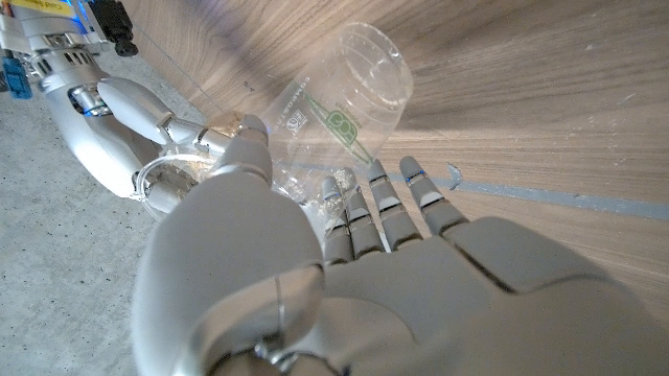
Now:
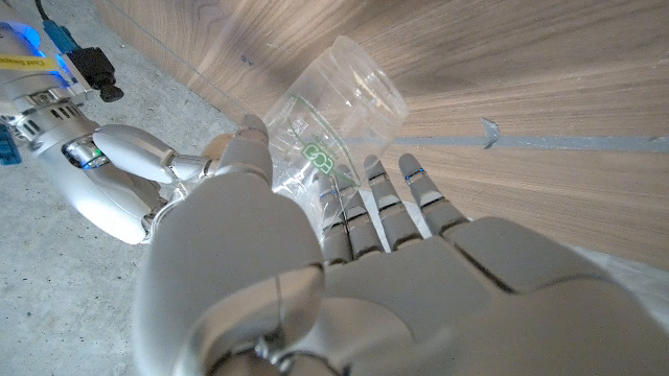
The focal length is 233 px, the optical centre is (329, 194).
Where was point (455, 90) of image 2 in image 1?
[424, 136]
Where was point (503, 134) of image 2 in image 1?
[464, 178]
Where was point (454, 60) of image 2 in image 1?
[422, 111]
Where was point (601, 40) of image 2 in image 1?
[527, 112]
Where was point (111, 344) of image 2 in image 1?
[57, 356]
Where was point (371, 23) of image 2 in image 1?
hidden
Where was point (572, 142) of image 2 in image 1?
[518, 192]
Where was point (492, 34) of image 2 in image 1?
[450, 96]
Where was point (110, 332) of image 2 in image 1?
[58, 343]
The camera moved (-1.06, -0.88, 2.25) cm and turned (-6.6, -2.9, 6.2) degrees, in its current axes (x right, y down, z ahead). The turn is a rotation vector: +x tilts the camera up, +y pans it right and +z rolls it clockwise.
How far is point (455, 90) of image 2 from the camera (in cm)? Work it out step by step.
Match in image 1: (424, 136)
Lens distortion: small, but non-square pixels can throw off triangulation
Depth ~ 22.8 cm
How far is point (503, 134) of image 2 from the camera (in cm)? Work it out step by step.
Match in image 1: (464, 178)
Lens distortion: small
With the camera's turn undone = (464, 178) rotated by (6.6, 2.9, -6.2) degrees = (479, 134)
Disparity in x = 479 - 503 = -24 px
Pixels from centre = 479 - 329 = 150 px
Depth = (focal length * move right - pixels from centre * move ahead) / disparity = (233 * (-1.06) - 150 * 2.25) / (-24) = (-246.98 - 337.5) / (-24) = -584.48 / (-24) = 24.4 cm
